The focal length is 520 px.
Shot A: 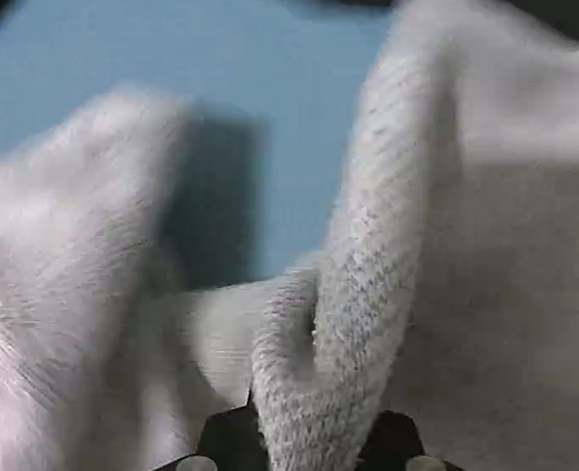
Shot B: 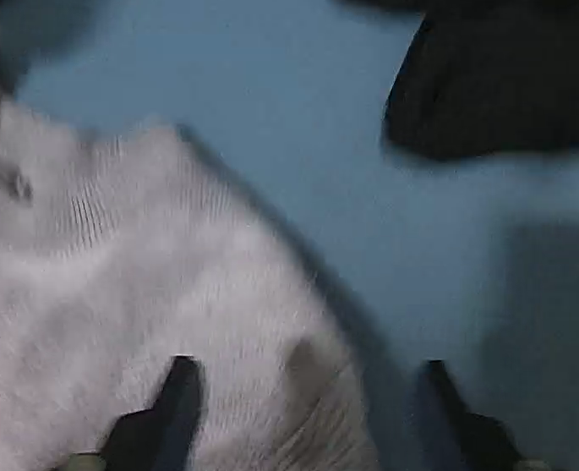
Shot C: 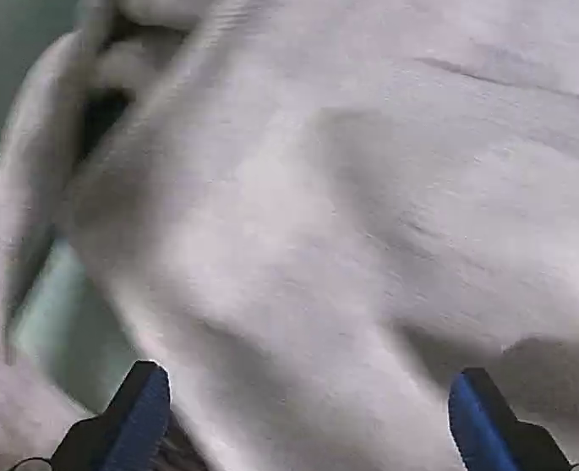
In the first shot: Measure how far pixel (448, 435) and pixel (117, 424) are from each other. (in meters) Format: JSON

{"value_m": 0.097}

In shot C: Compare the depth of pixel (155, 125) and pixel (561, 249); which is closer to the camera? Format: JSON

{"value": "pixel (561, 249)"}

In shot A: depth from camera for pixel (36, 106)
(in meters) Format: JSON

{"value_m": 0.243}

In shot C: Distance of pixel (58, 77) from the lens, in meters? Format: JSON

{"value_m": 0.251}

